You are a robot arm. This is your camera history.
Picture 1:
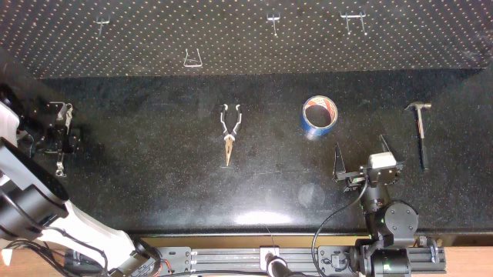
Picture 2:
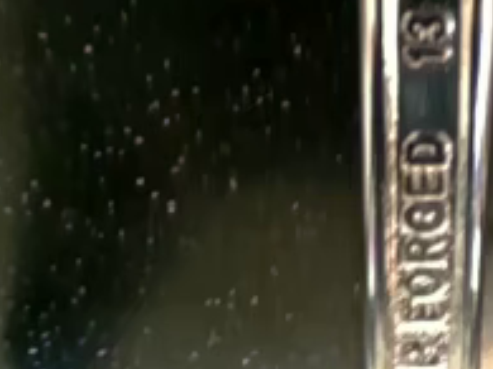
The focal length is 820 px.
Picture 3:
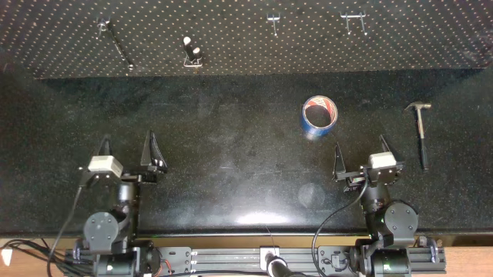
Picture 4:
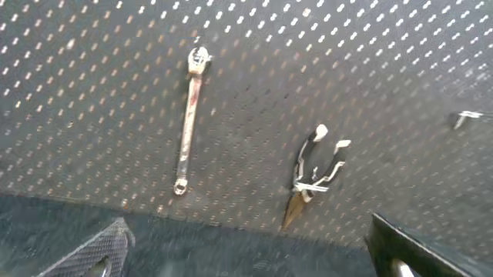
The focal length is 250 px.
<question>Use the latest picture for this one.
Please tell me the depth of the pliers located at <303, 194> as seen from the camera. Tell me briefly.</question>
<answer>About 0.339m from the camera.</answer>
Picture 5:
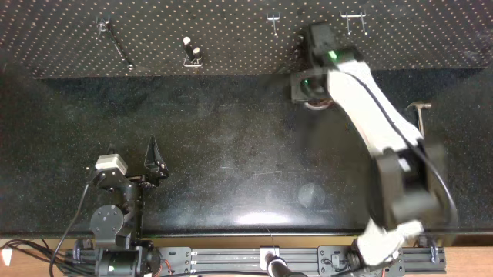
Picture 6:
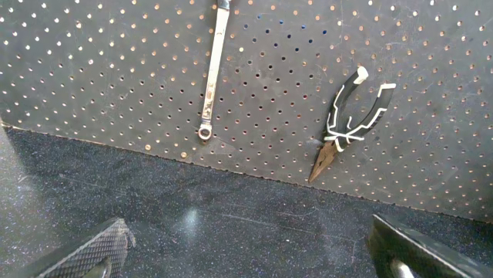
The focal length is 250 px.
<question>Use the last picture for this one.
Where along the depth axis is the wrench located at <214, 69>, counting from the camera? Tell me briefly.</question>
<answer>Depth: 0.305m.</answer>
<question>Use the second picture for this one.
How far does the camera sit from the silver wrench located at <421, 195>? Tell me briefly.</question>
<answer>0.084m, roughly.</answer>
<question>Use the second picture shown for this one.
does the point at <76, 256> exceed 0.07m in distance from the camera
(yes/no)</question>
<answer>yes</answer>
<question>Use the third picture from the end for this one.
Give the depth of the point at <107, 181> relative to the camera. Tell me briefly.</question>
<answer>0.356m from the camera.</answer>
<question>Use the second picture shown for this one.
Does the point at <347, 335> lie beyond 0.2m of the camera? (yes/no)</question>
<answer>no</answer>
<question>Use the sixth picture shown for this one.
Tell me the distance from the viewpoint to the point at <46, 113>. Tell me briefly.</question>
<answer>Somewhere near 0.348m.</answer>
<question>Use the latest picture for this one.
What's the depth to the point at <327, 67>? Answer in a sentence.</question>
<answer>It's about 0.303m away.</answer>
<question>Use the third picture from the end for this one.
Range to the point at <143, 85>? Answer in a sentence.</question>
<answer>The depth is 0.319m.</answer>
